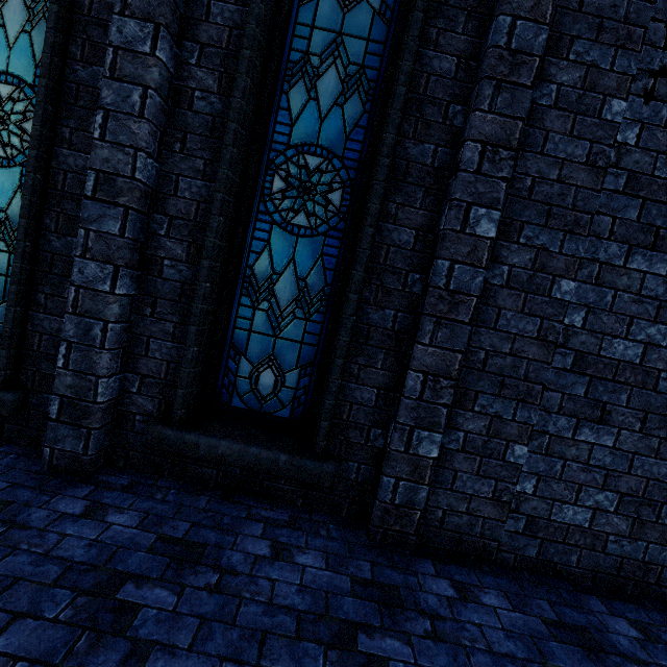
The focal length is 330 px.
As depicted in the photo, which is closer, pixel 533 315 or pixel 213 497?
pixel 533 315

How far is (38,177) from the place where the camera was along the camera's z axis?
2943 mm

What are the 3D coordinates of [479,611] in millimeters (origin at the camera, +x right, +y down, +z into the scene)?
(1104, 2093, 2514)

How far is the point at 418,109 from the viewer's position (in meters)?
2.95

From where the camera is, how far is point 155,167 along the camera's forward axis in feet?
9.68

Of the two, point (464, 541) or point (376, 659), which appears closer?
point (376, 659)

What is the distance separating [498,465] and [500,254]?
1.87 metres

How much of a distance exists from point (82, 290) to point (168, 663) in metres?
2.68

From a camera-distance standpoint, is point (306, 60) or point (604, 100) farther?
point (306, 60)

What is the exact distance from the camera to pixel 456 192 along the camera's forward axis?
2744 millimetres

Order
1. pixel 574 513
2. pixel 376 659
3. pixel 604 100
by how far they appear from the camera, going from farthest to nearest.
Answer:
pixel 574 513 → pixel 604 100 → pixel 376 659

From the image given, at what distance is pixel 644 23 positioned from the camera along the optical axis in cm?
269

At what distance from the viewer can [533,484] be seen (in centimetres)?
302

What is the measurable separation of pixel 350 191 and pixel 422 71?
115 centimetres

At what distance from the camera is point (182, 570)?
229 cm

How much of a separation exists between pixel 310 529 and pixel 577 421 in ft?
8.44

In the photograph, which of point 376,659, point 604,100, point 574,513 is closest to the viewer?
point 376,659

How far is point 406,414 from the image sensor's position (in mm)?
2904

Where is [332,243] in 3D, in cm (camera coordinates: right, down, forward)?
(-1, -89, 329)

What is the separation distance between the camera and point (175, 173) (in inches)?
119

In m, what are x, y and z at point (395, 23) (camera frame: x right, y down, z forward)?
(0.58, -2.88, 3.10)

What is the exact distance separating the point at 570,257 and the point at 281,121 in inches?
114

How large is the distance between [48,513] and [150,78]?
11.4 feet
